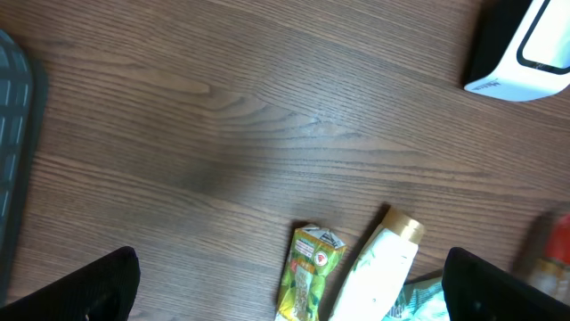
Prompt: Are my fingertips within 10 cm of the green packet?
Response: no

